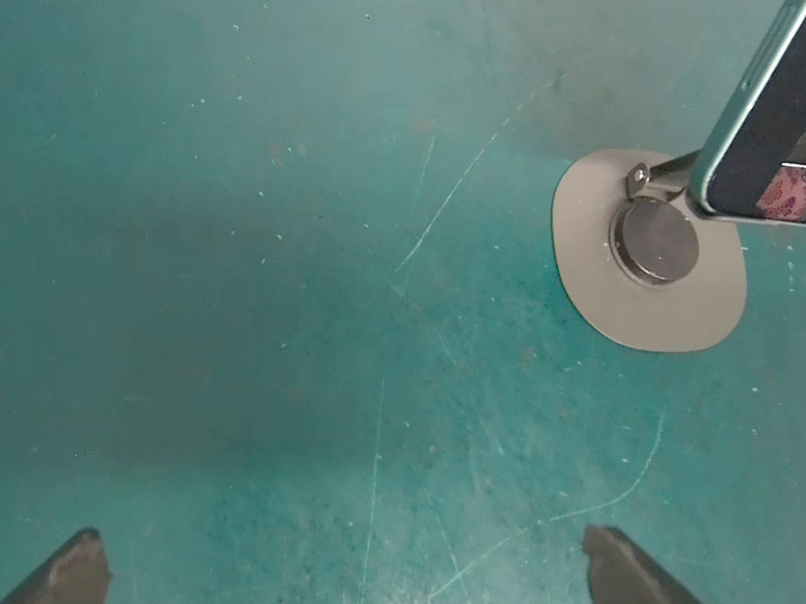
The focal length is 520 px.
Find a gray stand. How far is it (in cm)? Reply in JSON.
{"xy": [652, 270], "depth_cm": 20.9}
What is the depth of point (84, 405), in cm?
18.0
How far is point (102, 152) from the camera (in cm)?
20.7
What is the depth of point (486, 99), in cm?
23.1
